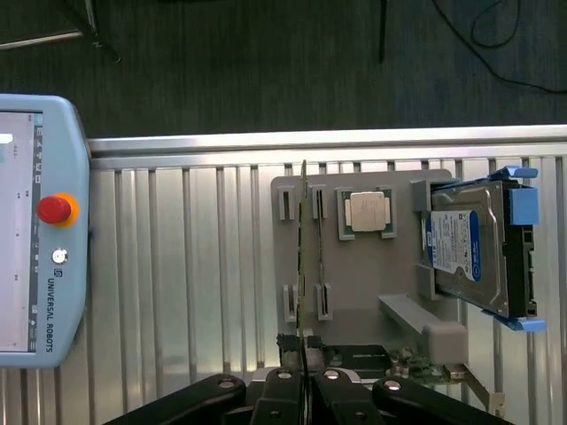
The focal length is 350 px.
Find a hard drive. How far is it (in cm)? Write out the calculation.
Pixel: (479, 229)
Edges: (479, 306), (480, 180)
Span in pixels = √((480 - 479)² + (306 - 180)²) = 126 px
Actual span ≈ 10.2 cm
Distance from the camera = focal length · actual span / span in pixels = 350 · 10.2 / 126 = 28.3 cm
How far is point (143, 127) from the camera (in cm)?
123.9
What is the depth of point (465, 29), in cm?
128.3
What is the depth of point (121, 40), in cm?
125.4
